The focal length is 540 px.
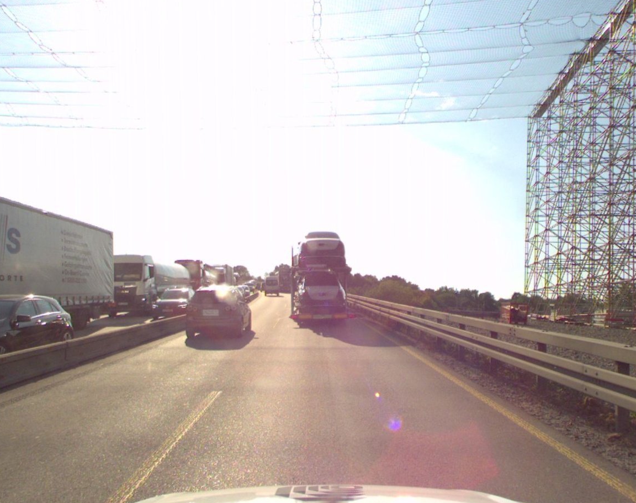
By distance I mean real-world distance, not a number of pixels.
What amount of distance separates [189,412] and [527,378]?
15.1 ft

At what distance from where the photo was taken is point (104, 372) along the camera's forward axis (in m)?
9.71

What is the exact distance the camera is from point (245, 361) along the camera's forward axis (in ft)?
36.1

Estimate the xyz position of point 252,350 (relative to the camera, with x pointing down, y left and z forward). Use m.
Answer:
(2.40, 1.59, 12.96)

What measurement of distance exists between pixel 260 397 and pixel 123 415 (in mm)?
1855

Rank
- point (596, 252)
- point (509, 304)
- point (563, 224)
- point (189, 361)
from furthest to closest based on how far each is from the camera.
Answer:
point (563, 224), point (596, 252), point (509, 304), point (189, 361)

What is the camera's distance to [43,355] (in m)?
9.59

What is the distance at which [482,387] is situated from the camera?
26.1 ft

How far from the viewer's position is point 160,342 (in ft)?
50.2

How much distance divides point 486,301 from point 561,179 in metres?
13.5

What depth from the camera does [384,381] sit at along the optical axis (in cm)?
858

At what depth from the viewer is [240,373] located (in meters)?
9.40

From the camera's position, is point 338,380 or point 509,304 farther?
point 509,304

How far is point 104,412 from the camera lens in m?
6.53

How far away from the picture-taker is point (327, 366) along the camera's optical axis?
10281mm

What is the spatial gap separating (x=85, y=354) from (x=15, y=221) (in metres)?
6.11

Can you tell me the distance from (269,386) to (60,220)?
518 inches

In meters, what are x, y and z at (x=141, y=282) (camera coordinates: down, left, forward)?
(1.60, 9.20, 27.76)

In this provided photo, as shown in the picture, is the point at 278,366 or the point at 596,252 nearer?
the point at 278,366

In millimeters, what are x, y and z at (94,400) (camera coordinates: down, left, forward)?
(2042, 3105, 7308)

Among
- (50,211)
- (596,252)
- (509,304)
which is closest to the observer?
(50,211)

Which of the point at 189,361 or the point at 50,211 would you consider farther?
the point at 50,211

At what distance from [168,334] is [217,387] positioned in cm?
1019
